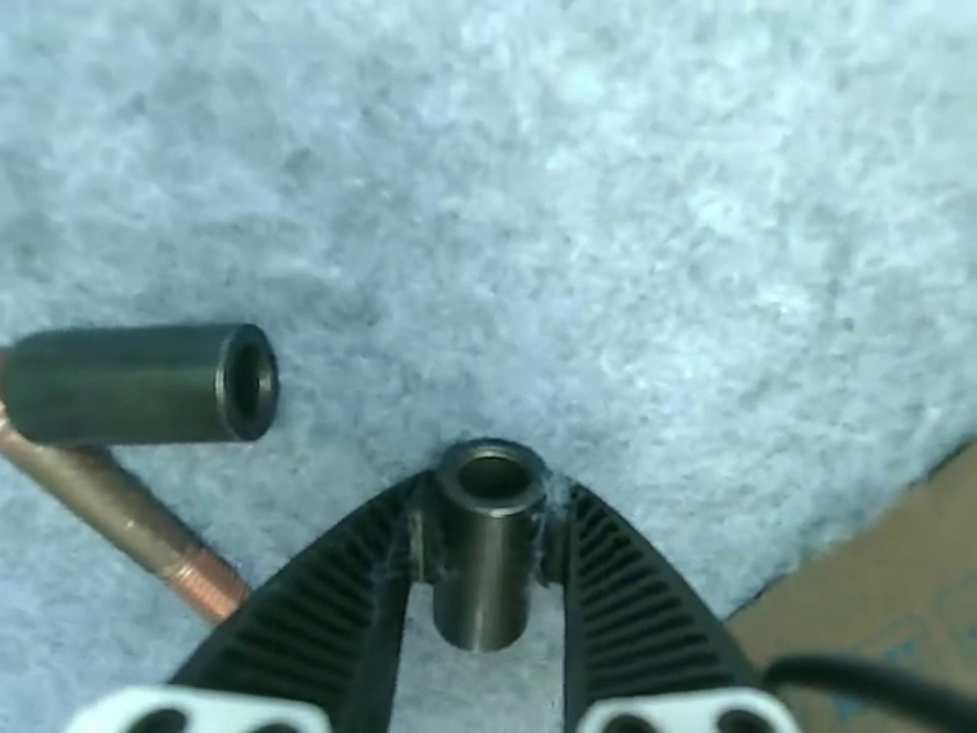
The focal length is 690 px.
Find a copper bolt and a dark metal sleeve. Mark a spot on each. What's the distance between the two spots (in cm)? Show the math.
Copper bolt: pixel (130, 518), depth ~ 11.9 cm
Dark metal sleeve: pixel (489, 559), depth ~ 10.8 cm
Offset in the image plane ~ 6.2 cm
Depth offset = 11.9 - 10.8 = 1.1 cm
Straight-line distance = sqrt(offset in the image plane**2 + depth offset**2) = sqrt(6.2**2 + 1.1**2) = 6.3 cm
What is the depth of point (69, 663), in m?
0.156
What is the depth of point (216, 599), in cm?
13.1
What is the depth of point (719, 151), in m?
0.090
